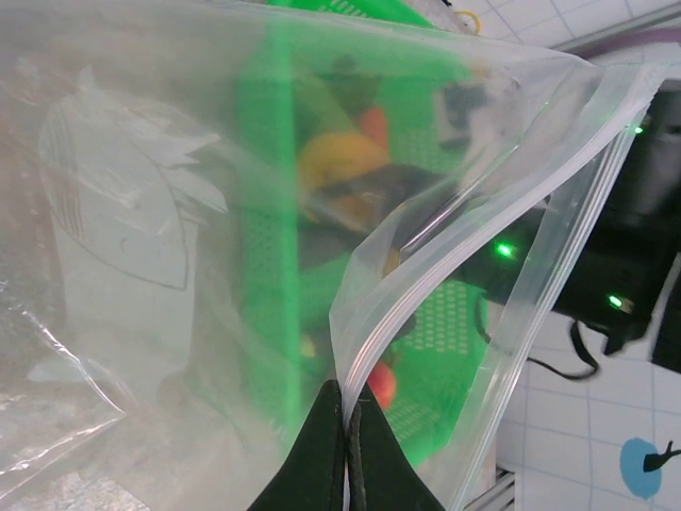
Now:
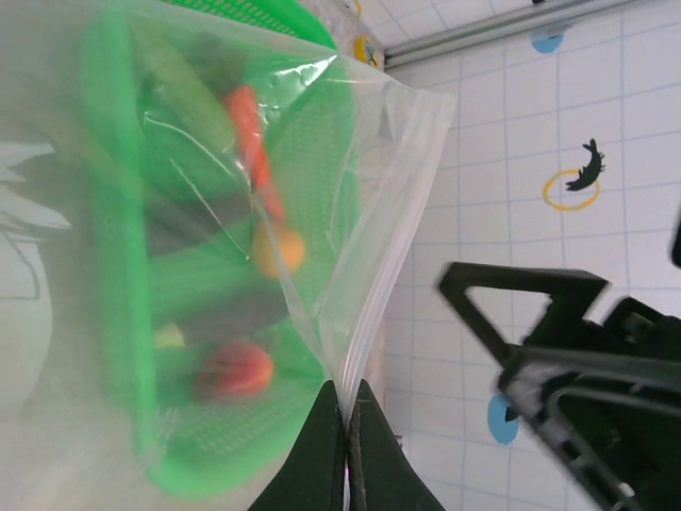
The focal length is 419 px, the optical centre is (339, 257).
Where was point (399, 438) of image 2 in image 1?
[511, 473]
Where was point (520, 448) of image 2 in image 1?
[663, 506]
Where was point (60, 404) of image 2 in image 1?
[211, 401]
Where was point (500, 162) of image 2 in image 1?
hidden
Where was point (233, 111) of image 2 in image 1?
[365, 132]
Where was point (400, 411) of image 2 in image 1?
[513, 444]
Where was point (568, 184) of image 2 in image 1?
out of view
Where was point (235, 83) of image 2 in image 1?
[368, 106]
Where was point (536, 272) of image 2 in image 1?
moved
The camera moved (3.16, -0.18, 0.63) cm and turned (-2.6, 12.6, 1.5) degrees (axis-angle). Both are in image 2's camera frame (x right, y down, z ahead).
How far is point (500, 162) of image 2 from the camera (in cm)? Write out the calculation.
Match in image 1: hidden, so can't triangulate
Depth by eye ≈ 72.1 cm
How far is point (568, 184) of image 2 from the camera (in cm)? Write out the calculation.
Match in image 1: out of view, so can't triangulate
Depth by eye ≈ 66.7 cm
